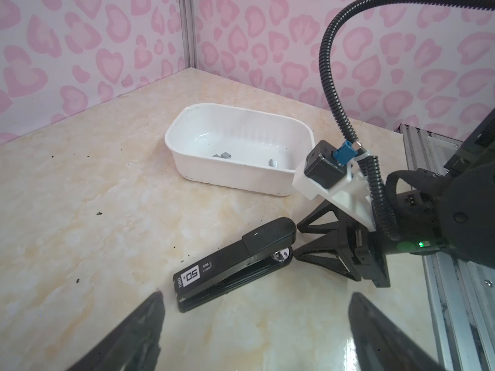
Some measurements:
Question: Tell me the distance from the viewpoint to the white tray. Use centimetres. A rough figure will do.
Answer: About 45cm from the camera.

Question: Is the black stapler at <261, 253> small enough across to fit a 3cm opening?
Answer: No.

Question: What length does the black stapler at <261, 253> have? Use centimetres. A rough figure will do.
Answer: I'd put the black stapler at <261, 253> at 14cm.

